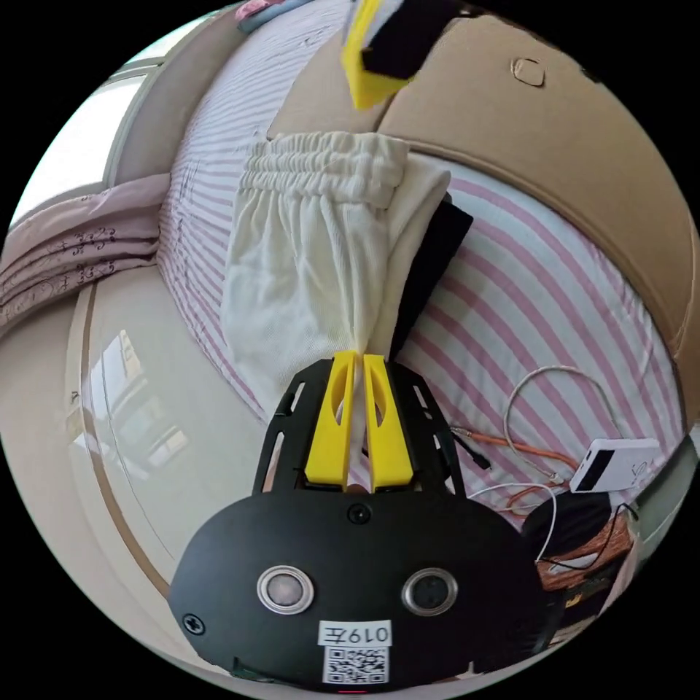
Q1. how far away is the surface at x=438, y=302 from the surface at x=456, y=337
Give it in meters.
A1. approx. 0.055 metres

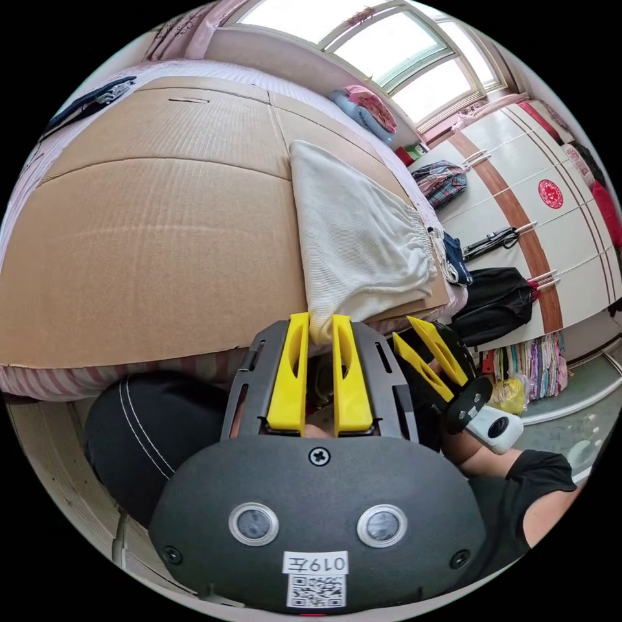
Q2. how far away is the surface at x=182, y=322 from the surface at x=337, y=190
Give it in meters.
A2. approx. 0.325 metres

